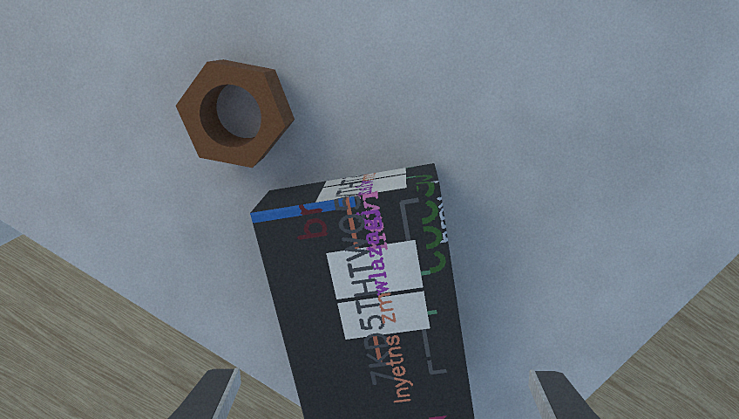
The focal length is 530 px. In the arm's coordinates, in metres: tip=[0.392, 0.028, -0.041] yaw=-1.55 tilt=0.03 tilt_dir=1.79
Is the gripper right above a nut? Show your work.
Nut: pixel (208, 121)
Spot straight below the gripper: (389, 268)
Gap right in the image ~ -0.063 m
Gap up in the image ~ 0.046 m
Image right, in the arm's axes = (cos(yaw), sin(yaw)) = (cos(-1.55), sin(-1.55)) = (0.021, -1.000)
Image up, in the arm's axes = (-sin(yaw), cos(yaw)) = (1.000, 0.021)
Move = gap right * image right + gap up * image up = -0.063 * (0.021, -1.000) + 0.046 * (1.000, 0.021) = (0.045, 0.064) m
Target = tip + move = (0.392, 0.028) + (0.045, 0.064) = (0.437, 0.092) m
Distance to move = sqrt(0.045**2 + 0.064**2) = 0.078 m
Lined up (within 0.02 m)? 0.078 >= 0.02, so no
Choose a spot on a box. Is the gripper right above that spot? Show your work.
Box: pixel (367, 296)
Spot straight below the gripper: (389, 268)
Gap right in the image ~ -0.008 m
Gap up in the image ~ -0.011 m
Image right, in the arm's axes = (cos(yaw), sin(yaw)) = (cos(-1.55), sin(-1.55)) = (0.021, -1.000)
Image up, in the arm's axes = (-sin(yaw), cos(yaw)) = (1.000, 0.021)
Move = gap right * image right + gap up * image up = -0.008 * (0.021, -1.000) + (-0.011) * (1.000, 0.021) = (-0.011, 0.008) m
Target = tip + move = (0.392, 0.028) + (-0.011, 0.008) = (0.381, 0.036) m
Distance to move = sqrt((-0.011)**2 + 0.008**2) = 0.014 m
Lined up (within 0.02 m)? 0.014 < 0.02, so yes
